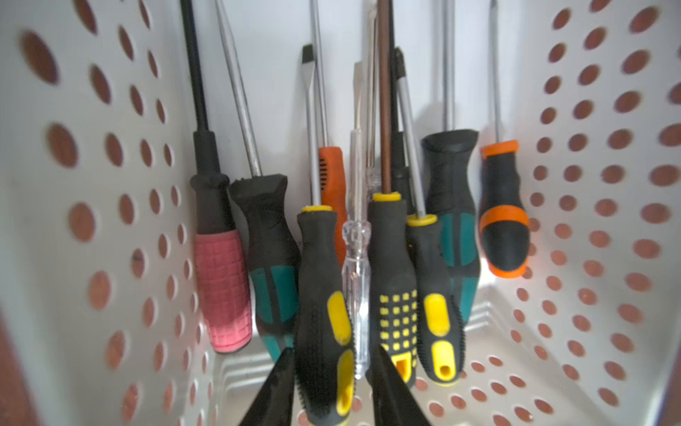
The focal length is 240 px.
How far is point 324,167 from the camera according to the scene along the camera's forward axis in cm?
11.9

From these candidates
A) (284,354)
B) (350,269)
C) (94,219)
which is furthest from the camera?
(350,269)

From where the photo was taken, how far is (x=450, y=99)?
0.14m

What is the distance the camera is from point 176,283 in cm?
9.6

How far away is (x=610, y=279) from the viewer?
114 mm

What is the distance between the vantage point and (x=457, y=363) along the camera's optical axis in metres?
0.12

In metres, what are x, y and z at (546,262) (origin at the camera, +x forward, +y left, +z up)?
(0.139, -0.124, -0.023)

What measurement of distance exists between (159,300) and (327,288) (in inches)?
2.39

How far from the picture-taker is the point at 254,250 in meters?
0.11

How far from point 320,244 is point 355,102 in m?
0.07

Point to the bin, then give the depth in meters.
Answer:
[590,185], 0.117 meters

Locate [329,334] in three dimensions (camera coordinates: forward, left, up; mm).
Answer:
(96, 2, -43)

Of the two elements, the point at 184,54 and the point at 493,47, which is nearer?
the point at 184,54

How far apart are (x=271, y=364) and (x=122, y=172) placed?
0.401ft

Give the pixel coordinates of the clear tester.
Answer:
(355, 265)

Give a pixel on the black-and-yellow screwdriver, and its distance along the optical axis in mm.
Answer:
(318, 265), 103 mm

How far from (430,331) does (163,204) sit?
5.04 inches

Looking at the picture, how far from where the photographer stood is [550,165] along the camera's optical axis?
0.13 meters

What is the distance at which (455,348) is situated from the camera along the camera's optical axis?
11.8 cm
